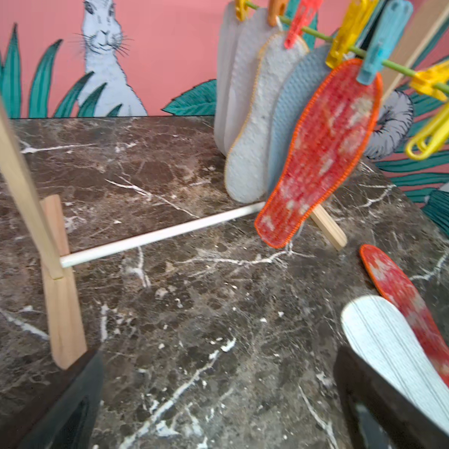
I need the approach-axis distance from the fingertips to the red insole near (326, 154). 214 millimetres.
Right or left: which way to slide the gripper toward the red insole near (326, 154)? Right.
